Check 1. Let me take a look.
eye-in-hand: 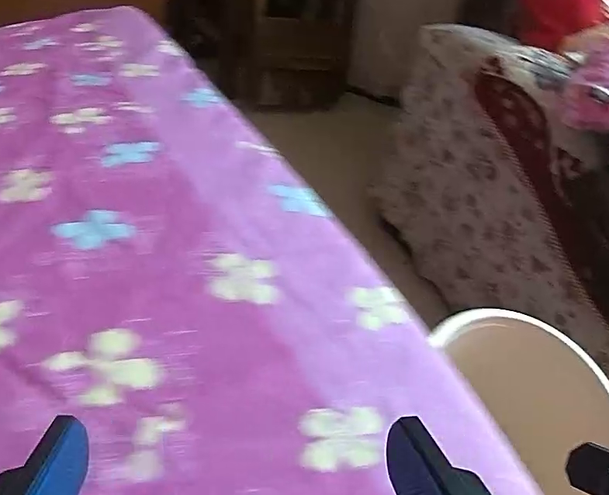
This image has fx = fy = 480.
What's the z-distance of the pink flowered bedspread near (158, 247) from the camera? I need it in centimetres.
27.3
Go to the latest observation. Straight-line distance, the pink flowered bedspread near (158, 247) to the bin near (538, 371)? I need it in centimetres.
41.4
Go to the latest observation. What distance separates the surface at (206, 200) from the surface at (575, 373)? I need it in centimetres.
40.9
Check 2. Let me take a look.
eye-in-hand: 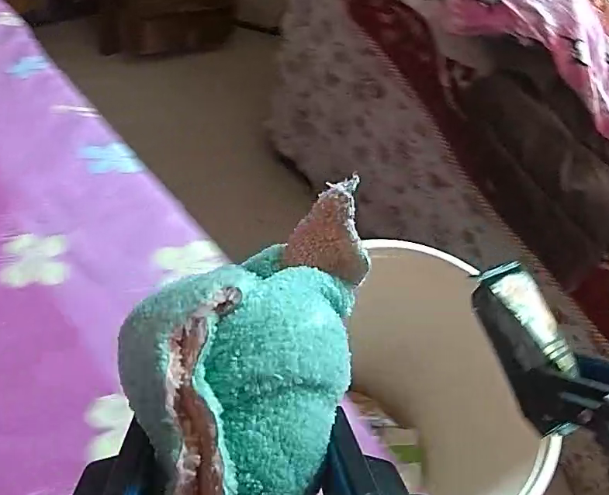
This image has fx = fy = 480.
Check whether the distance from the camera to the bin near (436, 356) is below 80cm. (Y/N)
Y
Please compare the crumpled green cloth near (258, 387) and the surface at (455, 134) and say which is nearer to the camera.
crumpled green cloth near (258, 387)
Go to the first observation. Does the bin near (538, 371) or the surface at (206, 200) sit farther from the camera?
bin near (538, 371)
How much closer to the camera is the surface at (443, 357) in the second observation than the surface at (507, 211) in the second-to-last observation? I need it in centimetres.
27.5
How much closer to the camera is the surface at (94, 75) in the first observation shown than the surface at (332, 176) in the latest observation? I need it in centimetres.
50.6
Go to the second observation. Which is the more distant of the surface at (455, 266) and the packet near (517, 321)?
surface at (455, 266)
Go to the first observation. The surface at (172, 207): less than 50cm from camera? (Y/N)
Y
